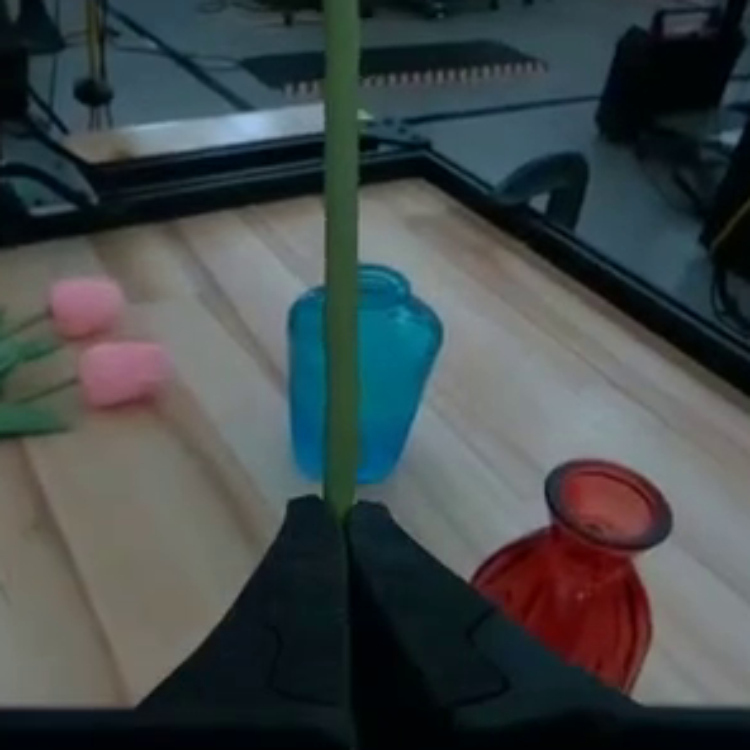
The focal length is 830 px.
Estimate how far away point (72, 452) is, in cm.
40.3
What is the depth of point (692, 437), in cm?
44.1
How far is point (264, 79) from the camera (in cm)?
338.2
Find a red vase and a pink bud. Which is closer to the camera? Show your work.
Red vase: pixel (563, 584), depth ≈ 25.4 cm
Pink bud: pixel (122, 368), depth ≈ 42.4 cm
Depths: 25.4 < 42.4
Answer: red vase
